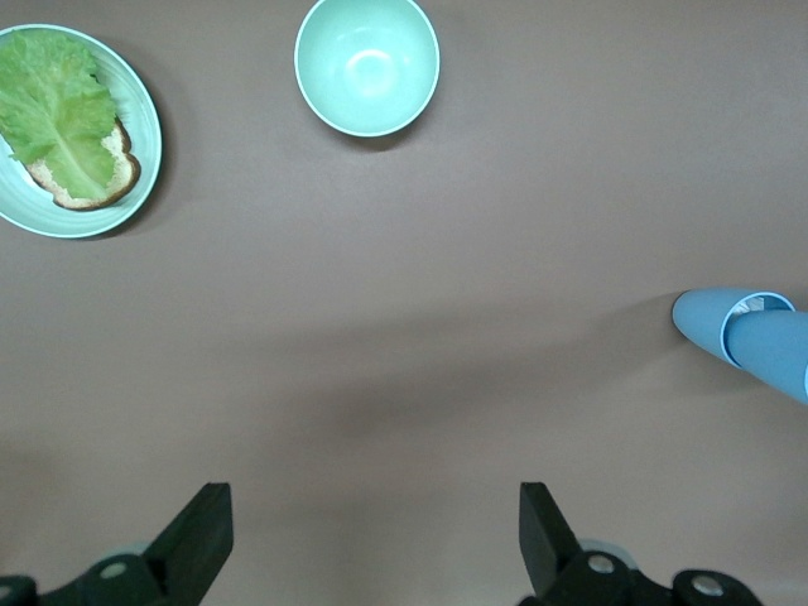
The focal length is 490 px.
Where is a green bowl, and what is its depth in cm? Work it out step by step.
Position in the image: (366, 53)
Opposite edges: (296, 68), (438, 68)
Apparent size = 438 - 296 = 142 px
Real size: about 13.6 cm
Depth = focal length * real size / apparent size = 490 * 13.6 / 142 = 46.9 cm
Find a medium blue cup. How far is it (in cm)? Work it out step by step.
Position in the image: (705, 312)
Opposite edges: (697, 345), (749, 290)
Apparent size = sqrt((749 - 697)^2 + (345 - 290)^2) = 76 px
Real size: about 7.3 cm
Depth = focal length * real size / apparent size = 490 * 7.3 / 76 = 47.1 cm
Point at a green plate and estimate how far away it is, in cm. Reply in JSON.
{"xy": [27, 205], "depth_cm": 49.7}
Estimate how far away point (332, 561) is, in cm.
60.4
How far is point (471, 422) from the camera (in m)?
0.577
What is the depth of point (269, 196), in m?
0.518
